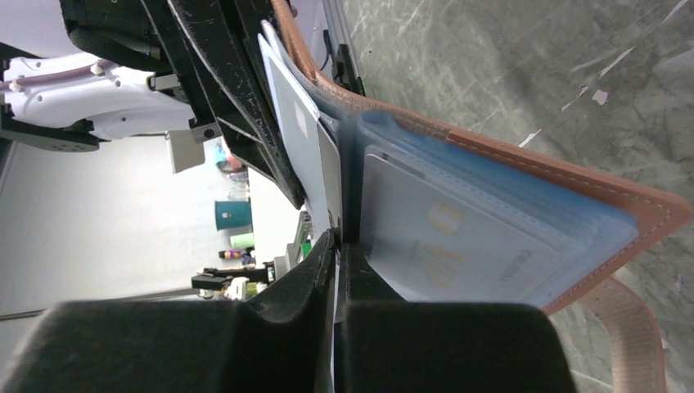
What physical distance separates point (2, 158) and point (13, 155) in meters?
0.066

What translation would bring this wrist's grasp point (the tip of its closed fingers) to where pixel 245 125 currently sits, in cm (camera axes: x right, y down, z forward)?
(-5.2, -5.6, 4.1)

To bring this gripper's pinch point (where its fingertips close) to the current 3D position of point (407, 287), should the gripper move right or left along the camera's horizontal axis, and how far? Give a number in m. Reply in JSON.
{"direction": "right", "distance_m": 0.028}

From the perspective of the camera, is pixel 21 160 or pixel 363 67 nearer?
pixel 363 67

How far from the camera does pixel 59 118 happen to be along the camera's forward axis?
0.372 metres

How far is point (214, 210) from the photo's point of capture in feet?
9.554

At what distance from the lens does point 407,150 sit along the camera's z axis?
0.336ft

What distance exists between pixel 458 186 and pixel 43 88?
430 millimetres

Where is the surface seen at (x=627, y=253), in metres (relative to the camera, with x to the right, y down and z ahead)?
(0.072, 0.015, 0.092)

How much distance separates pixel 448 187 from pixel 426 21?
26.4cm

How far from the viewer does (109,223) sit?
2.701m

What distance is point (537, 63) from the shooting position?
7.89 inches

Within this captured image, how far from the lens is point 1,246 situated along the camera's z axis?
2.528m

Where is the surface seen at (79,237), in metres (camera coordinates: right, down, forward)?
(-2.052, 0.316, 2.634)

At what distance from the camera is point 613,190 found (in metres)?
0.085

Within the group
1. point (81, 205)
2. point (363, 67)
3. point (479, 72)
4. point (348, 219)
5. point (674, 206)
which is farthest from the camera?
point (81, 205)

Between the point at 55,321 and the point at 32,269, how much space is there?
3410 millimetres

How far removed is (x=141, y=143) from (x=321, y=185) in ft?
11.056

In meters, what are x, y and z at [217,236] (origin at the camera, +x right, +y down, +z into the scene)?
(-1.096, 0.333, 2.853)

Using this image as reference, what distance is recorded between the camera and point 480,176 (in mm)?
97

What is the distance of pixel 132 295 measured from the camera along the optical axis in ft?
8.488

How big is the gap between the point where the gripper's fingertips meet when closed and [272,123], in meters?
0.065

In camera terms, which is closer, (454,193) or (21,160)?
(454,193)

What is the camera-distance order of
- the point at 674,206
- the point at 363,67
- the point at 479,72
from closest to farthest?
1. the point at 674,206
2. the point at 479,72
3. the point at 363,67

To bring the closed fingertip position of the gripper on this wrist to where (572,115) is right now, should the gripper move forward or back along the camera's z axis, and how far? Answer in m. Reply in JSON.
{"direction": "forward", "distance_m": 0.032}

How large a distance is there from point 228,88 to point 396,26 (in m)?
0.265

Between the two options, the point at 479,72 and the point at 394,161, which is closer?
the point at 394,161
